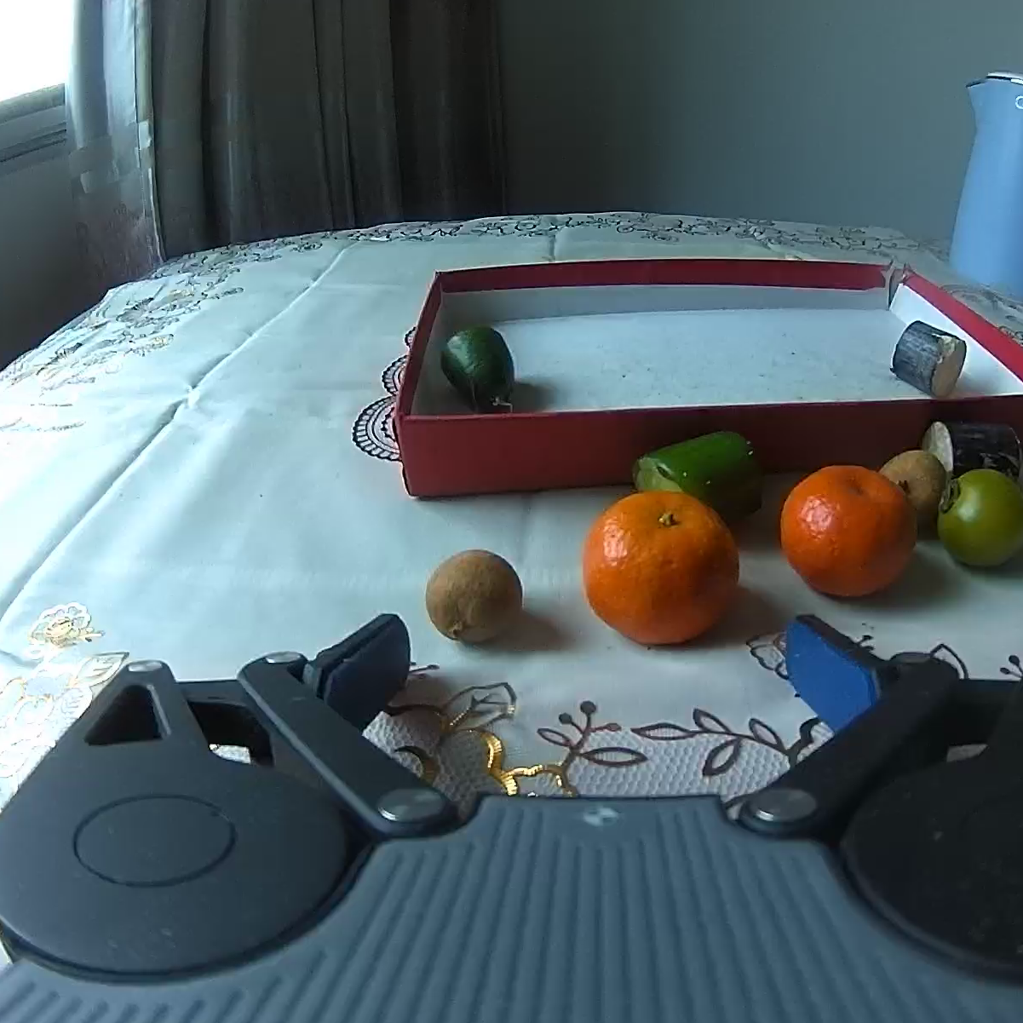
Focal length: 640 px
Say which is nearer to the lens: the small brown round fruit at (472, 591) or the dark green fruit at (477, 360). small brown round fruit
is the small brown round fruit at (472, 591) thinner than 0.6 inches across nope
